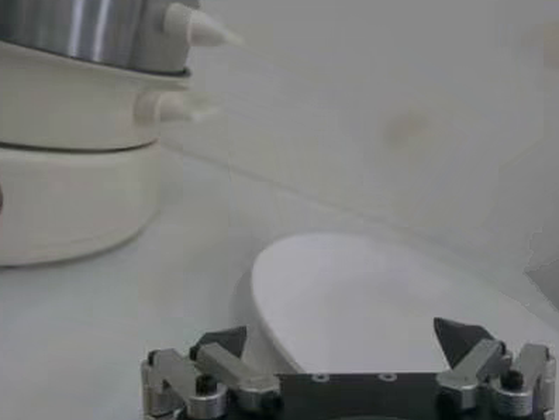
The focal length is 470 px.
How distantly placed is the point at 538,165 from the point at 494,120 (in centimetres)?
9.4

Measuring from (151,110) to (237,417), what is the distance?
247 mm

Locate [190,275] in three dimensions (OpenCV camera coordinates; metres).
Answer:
(-0.073, 0.055, 0.394)

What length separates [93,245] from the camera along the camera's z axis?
14.31 inches

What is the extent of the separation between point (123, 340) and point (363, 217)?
1.493 ft

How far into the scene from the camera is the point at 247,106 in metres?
0.688

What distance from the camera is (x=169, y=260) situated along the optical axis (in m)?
0.409

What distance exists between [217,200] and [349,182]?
8.45 inches

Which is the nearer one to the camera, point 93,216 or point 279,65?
point 93,216

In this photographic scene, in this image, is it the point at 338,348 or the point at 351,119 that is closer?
the point at 338,348

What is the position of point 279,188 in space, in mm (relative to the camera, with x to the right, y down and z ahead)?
(2, -32, 700)

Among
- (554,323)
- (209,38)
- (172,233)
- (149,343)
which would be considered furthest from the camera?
(554,323)

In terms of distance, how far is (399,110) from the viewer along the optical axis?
0.656 meters

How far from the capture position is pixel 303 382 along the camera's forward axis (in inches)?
6.31

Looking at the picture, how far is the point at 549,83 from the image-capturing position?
616 mm

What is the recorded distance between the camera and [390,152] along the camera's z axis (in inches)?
26.43

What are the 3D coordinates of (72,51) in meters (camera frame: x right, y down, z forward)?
(-0.122, -0.094, 0.288)

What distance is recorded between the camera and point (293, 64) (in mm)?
665

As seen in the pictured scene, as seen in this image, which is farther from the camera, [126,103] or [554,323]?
[554,323]

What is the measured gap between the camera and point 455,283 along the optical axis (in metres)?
0.490

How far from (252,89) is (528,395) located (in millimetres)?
602

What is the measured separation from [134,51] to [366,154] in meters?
0.423

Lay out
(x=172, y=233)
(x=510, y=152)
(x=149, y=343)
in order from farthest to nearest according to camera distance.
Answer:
(x=510, y=152) → (x=172, y=233) → (x=149, y=343)
